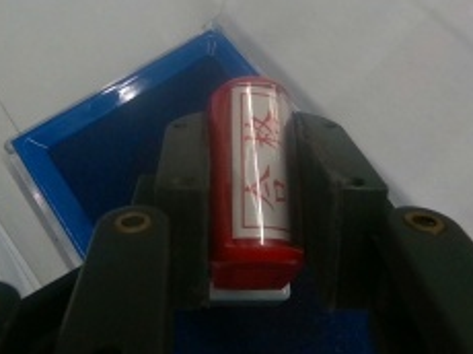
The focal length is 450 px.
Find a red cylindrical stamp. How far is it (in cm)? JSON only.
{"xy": [256, 256], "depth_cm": 8.2}
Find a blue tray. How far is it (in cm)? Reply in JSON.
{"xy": [85, 153], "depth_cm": 14.3}
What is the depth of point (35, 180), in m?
0.138
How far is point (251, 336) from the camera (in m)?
0.121
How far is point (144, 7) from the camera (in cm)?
19.3
